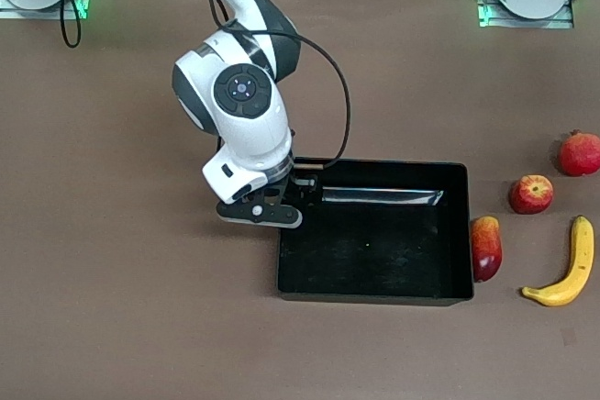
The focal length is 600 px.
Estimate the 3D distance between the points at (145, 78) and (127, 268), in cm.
39.7
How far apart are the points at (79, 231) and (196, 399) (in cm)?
37.7
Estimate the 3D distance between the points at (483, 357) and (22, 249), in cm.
84.4
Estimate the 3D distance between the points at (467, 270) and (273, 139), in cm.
46.9
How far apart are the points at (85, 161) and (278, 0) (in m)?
0.522
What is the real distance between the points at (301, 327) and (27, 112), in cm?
68.6
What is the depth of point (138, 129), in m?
1.178
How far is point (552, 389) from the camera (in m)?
1.014
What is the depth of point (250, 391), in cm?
101.3
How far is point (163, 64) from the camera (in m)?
1.222
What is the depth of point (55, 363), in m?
1.028
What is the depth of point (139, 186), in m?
1.138
